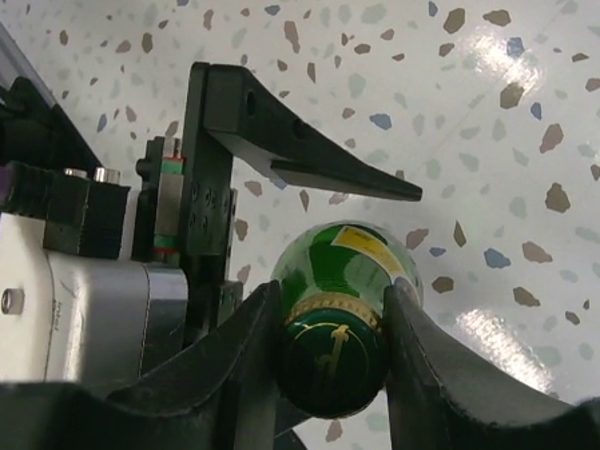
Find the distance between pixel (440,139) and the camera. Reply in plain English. The estimated depth of pixel (440,139) from the camera is 37.8 centimeters.
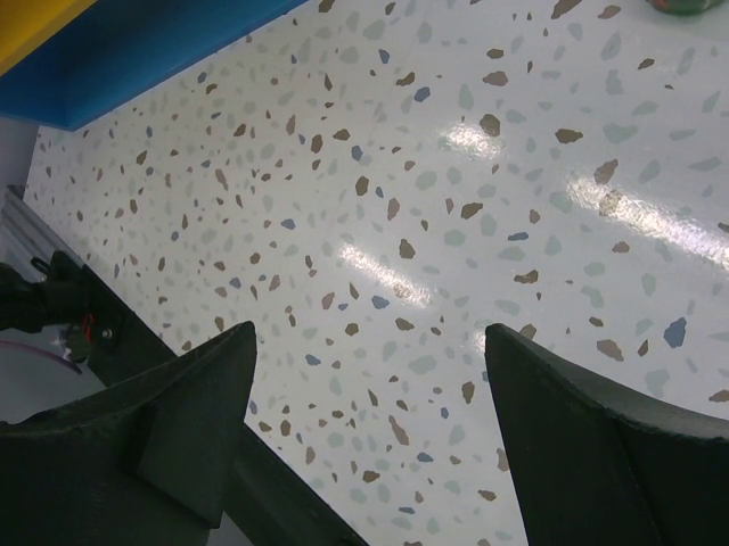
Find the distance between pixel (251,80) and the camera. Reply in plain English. The estimated depth of pixel (251,80) from the camera is 49.7 centimeters.
